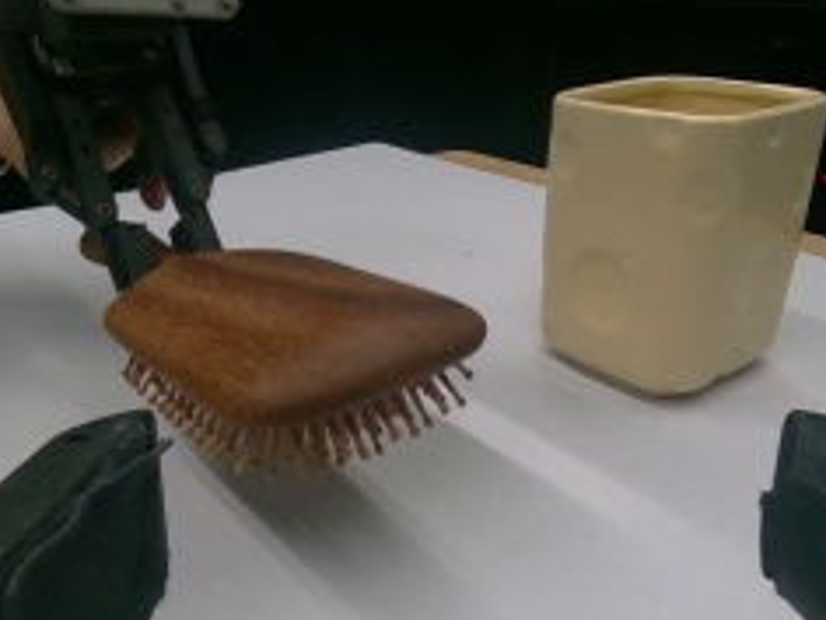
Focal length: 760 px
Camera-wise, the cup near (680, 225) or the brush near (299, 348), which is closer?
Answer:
brush
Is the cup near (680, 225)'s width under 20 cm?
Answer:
yes
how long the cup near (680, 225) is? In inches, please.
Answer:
5.4
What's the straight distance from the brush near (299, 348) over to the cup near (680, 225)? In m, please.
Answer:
0.147
